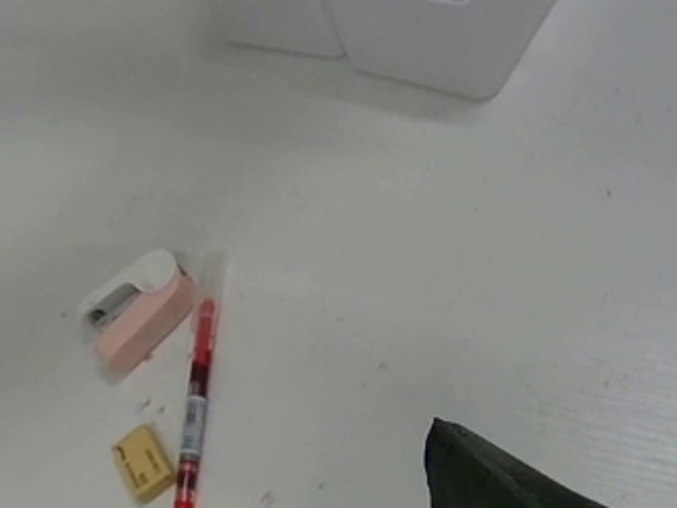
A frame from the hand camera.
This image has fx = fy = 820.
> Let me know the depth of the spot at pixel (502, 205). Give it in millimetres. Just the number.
414
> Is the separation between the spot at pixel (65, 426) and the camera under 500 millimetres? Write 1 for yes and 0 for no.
1
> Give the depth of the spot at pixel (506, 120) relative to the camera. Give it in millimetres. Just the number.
438
